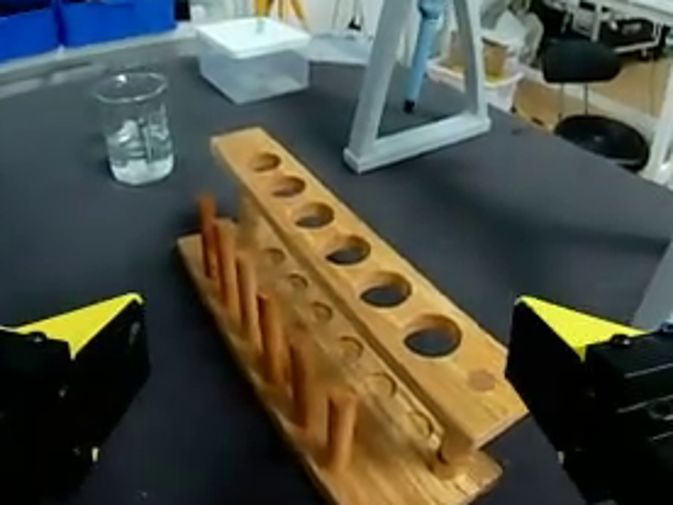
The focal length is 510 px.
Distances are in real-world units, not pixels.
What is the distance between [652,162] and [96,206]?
1884 millimetres

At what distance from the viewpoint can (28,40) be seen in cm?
137.4

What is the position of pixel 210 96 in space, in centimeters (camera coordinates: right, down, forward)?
(-15.1, -18.2, 57.8)

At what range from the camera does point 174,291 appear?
324mm

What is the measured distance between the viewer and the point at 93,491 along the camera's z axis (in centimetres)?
21.0

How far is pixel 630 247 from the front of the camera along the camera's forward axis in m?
0.350

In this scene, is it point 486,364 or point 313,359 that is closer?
point 486,364

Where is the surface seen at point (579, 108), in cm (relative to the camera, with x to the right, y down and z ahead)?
(127.6, -69.3, 239.9)

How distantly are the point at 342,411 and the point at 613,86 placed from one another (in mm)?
3183

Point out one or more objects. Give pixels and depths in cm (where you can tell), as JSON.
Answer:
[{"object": "wooden rack", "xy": [347, 289], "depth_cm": 20.8}, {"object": "beaker", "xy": [132, 125]}]

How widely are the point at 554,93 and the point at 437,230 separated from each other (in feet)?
8.495

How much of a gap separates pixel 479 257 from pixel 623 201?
0.161 meters

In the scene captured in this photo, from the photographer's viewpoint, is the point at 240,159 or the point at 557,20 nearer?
the point at 240,159

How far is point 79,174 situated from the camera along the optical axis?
1.421 ft

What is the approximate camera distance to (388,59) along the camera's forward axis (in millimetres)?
396

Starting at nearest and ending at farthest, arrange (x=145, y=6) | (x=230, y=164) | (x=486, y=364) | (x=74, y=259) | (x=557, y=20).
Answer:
1. (x=486, y=364)
2. (x=230, y=164)
3. (x=74, y=259)
4. (x=145, y=6)
5. (x=557, y=20)

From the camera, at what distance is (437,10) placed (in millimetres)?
321

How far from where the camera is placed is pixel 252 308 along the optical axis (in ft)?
0.847
